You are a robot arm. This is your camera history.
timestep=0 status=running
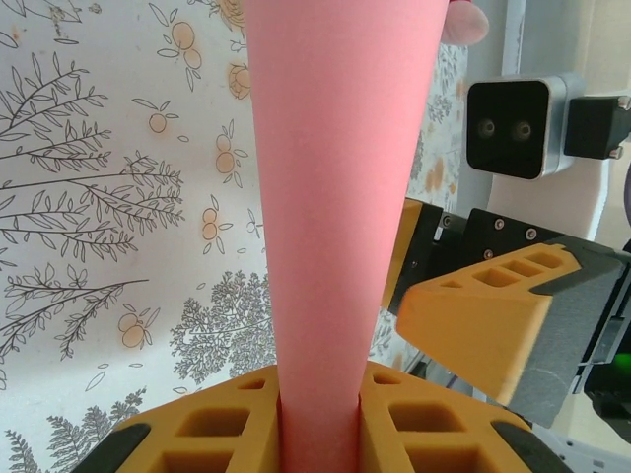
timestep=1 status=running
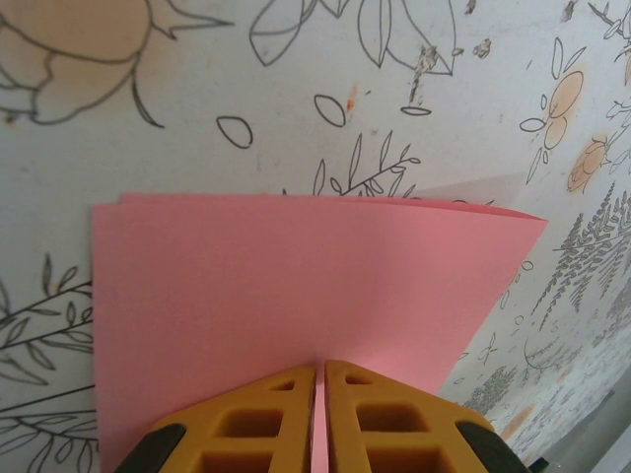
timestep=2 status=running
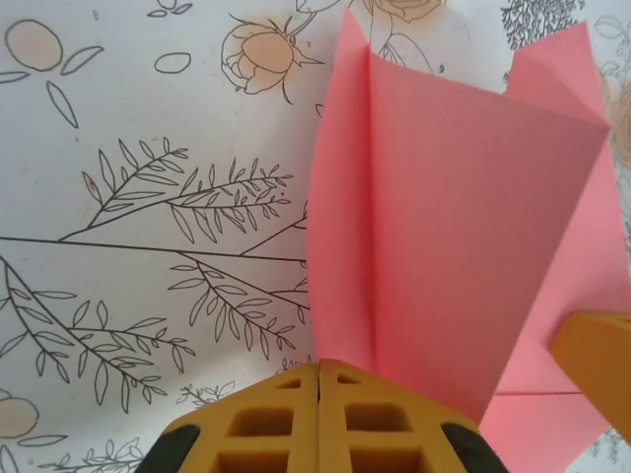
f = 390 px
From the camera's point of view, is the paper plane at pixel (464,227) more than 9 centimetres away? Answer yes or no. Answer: No.
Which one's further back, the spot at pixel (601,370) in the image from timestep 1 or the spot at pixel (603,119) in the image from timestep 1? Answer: The spot at pixel (601,370) in the image from timestep 1.
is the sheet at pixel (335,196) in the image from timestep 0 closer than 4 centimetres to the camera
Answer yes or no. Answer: No.
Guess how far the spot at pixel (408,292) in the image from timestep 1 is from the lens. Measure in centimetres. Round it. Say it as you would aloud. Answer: Nine centimetres.
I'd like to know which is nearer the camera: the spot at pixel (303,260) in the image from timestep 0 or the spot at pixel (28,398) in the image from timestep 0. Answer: The spot at pixel (303,260) in the image from timestep 0.
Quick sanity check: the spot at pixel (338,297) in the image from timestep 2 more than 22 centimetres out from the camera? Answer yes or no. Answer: No.
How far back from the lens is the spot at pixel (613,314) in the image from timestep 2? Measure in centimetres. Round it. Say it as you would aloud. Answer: Eleven centimetres.
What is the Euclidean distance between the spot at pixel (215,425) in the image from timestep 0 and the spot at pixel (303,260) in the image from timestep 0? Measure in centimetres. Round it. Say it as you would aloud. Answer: Four centimetres.
